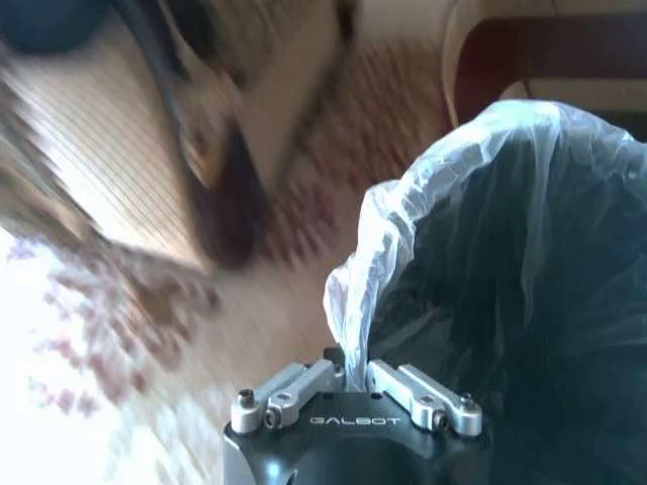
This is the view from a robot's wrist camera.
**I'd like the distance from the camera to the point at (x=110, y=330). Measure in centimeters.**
about 69.9 cm

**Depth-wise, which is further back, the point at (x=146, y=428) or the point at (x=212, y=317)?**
the point at (x=212, y=317)

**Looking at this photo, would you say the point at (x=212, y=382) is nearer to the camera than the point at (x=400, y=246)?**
no

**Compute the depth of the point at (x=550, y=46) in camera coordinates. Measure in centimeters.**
about 40.2 cm

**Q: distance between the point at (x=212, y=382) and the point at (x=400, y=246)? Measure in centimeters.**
about 55.4 cm

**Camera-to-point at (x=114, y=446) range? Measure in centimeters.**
about 58.2 cm

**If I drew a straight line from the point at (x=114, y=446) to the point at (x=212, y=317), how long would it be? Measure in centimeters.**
about 23.5 cm

